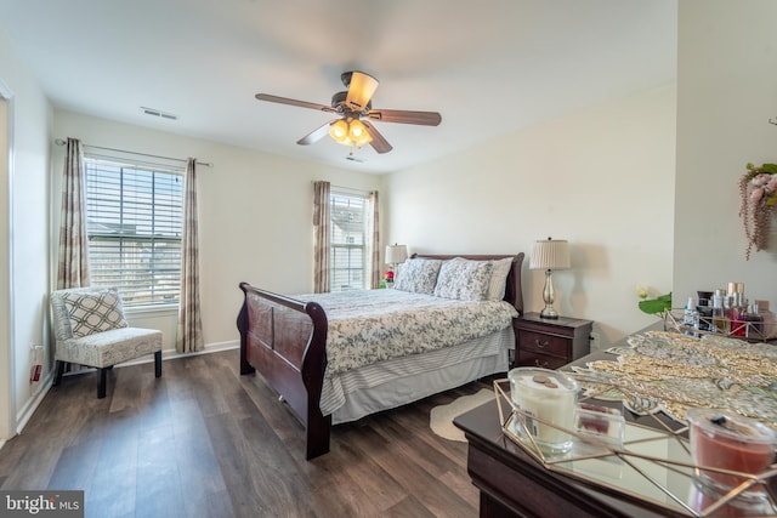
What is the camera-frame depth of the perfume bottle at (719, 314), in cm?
134.9
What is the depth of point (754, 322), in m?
1.286
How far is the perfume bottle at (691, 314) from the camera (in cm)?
142.8
